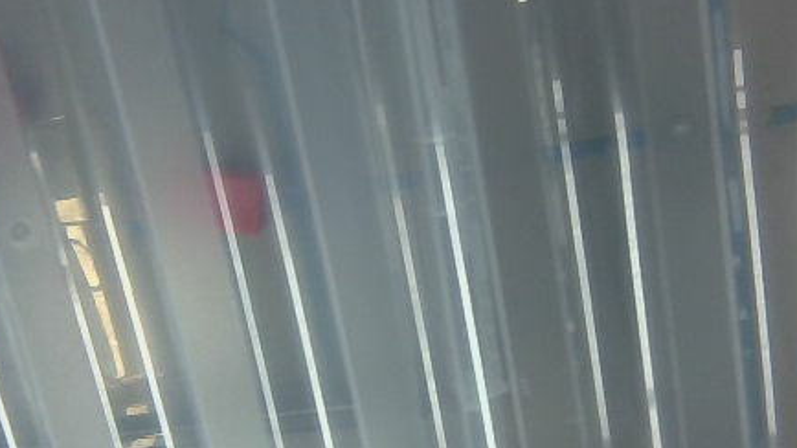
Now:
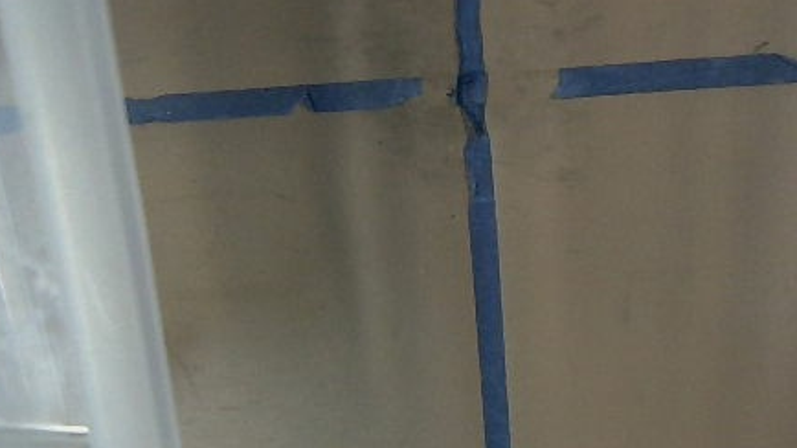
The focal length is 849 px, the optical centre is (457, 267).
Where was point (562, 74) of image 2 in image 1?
[769, 110]
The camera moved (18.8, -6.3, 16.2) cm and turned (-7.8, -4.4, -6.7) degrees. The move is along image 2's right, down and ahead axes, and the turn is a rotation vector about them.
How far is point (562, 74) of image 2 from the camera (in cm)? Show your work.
Same point in image 1: (769, 110)
Lens distortion: small
Corrected for the turn = (769, 110) rotated by (7.8, 4.4, 6.7) degrees = (882, 24)
Shift in x = 882 - 562 = 320 px
Pixels from centre = 882 - 457 = 425 px
Depth = (focal length × move right - pixels from centre × move ahead) / shift = (849 × 18.8 - 425 × 16.2) / 320 = (15961.2 - 6885) / 320 = 9076.2 / 320 = 28.4 cm
